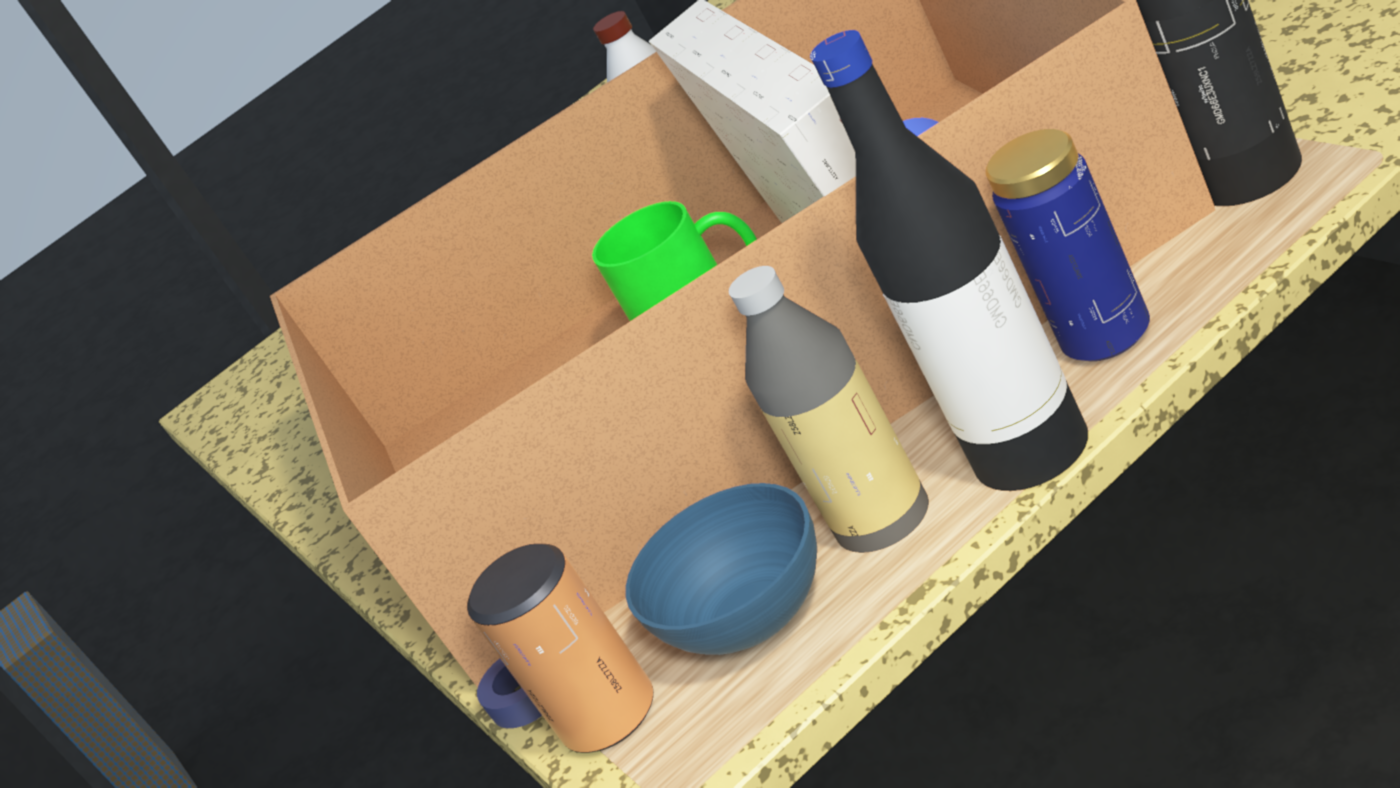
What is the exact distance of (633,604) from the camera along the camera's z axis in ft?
3.644

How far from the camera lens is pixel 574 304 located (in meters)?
1.553

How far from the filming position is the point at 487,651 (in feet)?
3.917

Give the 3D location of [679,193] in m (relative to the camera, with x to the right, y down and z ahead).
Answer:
(-0.018, -0.172, 1.545)

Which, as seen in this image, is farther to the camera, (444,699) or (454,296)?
(444,699)

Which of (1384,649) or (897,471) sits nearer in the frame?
(897,471)

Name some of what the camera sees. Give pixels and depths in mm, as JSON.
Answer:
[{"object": "bottle", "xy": [952, 287], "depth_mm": 1028}, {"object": "jar", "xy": [1067, 245], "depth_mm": 1118}]

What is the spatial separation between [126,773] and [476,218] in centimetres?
148.6

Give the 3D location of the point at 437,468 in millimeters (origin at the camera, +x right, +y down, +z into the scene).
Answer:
(-164, 47, 1131)

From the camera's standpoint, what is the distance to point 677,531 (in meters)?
1.162

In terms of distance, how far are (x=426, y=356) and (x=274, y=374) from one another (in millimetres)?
324

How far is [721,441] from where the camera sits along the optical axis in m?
1.190

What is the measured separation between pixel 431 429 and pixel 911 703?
34.15 inches

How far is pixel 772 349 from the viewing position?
1.059 meters

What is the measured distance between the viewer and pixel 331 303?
1.483 metres

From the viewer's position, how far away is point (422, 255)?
1492 mm

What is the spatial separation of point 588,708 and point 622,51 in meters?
0.654

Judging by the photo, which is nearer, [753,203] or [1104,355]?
[1104,355]
